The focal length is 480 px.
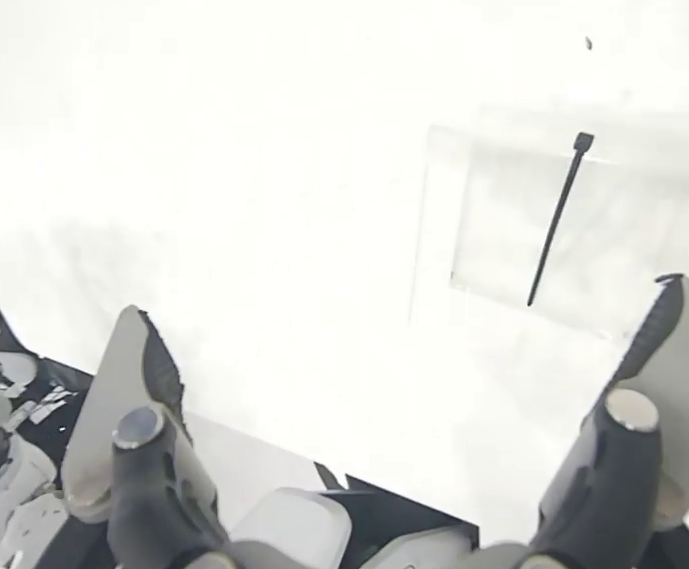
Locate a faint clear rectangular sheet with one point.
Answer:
(447, 222)

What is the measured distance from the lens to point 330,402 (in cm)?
34.2

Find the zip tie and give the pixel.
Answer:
[555,218]

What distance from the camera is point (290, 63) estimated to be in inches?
9.16

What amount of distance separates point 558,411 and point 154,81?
31.2cm

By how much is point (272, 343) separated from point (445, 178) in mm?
198

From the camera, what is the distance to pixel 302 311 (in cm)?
31.6

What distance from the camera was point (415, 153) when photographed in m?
0.21

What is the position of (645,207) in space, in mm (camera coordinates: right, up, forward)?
(120, 31, 166)

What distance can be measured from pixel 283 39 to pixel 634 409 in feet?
0.75

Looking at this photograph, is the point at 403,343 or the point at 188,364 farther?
the point at 188,364

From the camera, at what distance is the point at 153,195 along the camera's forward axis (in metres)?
0.36

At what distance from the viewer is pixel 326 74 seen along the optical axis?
0.22 metres

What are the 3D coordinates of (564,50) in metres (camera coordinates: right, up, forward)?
(0.083, 0.087, 0.160)

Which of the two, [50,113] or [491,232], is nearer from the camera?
[491,232]

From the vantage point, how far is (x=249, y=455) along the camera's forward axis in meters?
2.07

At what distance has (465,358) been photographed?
0.25 metres

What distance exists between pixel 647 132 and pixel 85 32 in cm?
34.0

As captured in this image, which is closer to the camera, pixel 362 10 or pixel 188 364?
pixel 362 10
